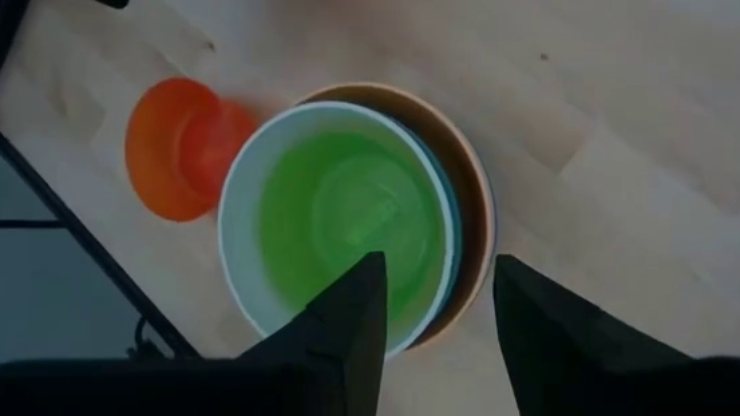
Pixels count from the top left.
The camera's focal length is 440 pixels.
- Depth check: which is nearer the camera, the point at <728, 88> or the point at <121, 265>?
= point at <728, 88>
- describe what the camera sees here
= A top-down view past black gripper fingers of a stack of round, bowl-like containers with a bright green interior, next to a smaller orange one on light wood.
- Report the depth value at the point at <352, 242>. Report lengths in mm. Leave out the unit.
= 320
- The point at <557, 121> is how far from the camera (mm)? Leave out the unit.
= 293
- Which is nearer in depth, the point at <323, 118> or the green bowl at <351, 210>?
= point at <323, 118>
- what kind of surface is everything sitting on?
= light wood surface
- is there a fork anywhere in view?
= No, there's no fork in view.
